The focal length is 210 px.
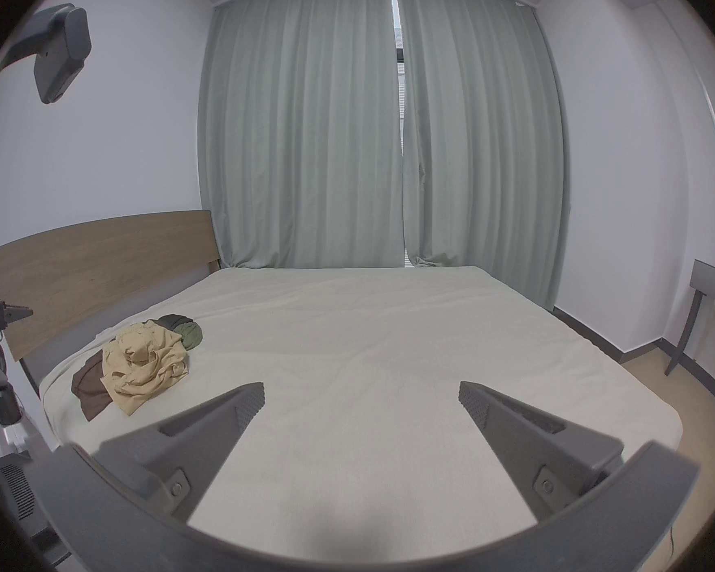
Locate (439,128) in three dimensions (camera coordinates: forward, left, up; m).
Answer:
(1.085, -0.521, 1.000)

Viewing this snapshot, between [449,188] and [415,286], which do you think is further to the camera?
[449,188]

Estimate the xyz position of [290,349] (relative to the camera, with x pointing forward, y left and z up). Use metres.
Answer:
(0.593, 0.198, -0.185)

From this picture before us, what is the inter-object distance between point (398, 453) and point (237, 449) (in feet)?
0.935

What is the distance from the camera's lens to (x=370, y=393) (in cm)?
43.0

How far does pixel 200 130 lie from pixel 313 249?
1.315 m

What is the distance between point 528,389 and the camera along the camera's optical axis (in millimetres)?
376

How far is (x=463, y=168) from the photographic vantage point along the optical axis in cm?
118.0

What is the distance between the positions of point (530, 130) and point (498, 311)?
139.9 cm

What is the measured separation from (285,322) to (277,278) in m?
0.594

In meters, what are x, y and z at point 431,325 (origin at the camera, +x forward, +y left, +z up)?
(0.691, -0.252, -0.135)

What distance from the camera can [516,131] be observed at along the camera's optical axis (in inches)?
40.46

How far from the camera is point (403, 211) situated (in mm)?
1342

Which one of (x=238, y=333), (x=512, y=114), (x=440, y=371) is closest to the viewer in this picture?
(x=440, y=371)

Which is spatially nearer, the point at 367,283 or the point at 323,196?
the point at 367,283

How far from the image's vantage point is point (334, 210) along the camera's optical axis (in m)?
1.363

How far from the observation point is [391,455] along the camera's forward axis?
0.965 feet

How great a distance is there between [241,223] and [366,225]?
3.061ft

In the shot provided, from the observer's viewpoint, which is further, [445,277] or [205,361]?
[445,277]

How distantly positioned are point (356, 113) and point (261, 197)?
874 millimetres

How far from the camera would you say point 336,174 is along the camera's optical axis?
1.272 meters

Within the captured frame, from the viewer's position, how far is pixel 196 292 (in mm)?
1032

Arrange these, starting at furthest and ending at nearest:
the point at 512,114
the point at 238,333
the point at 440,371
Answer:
the point at 512,114
the point at 238,333
the point at 440,371
